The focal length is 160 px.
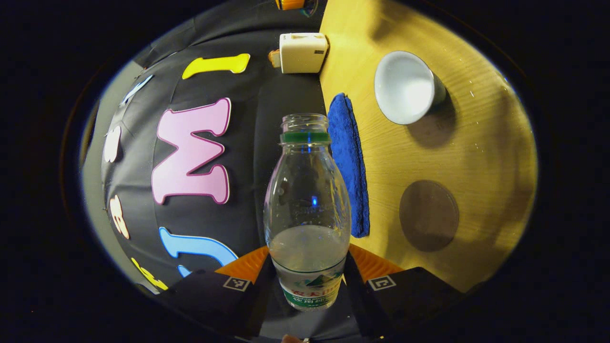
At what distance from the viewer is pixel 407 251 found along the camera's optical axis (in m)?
0.142

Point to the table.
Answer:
(476, 143)

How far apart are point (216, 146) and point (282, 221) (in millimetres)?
398

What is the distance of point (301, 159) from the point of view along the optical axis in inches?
3.75

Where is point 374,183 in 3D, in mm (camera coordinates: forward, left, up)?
(232, -106, -17)

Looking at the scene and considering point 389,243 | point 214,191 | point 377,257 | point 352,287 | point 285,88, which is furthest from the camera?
point 285,88

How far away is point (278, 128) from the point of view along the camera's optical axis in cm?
44.0

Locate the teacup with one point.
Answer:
(405,88)

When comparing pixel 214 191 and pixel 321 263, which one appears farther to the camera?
pixel 214 191

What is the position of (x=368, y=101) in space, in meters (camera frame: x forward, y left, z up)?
(0.223, -0.103, 0.142)

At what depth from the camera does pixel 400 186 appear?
0.552ft

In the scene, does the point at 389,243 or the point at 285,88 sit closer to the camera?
the point at 389,243

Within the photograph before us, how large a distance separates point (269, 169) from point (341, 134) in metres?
0.222

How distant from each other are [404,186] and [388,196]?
4.3cm

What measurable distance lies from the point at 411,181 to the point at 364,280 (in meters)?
0.129

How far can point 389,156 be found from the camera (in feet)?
0.615

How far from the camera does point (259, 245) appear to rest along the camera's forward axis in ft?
1.291

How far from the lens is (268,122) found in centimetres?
43.2

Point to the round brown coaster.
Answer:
[429, 215]

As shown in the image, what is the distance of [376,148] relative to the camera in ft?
0.723
